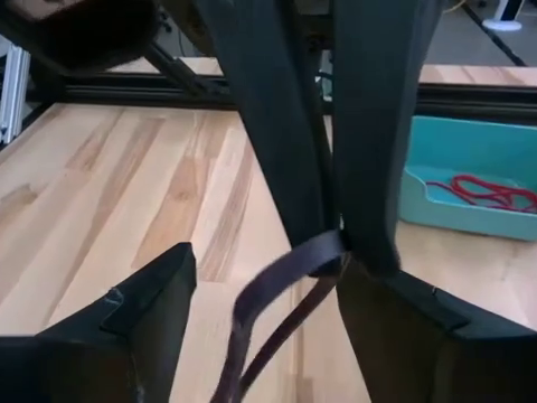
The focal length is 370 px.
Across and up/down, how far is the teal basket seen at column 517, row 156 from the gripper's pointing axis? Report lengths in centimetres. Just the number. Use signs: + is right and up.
26.4, -2.9
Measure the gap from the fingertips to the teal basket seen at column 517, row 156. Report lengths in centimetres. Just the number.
36.3
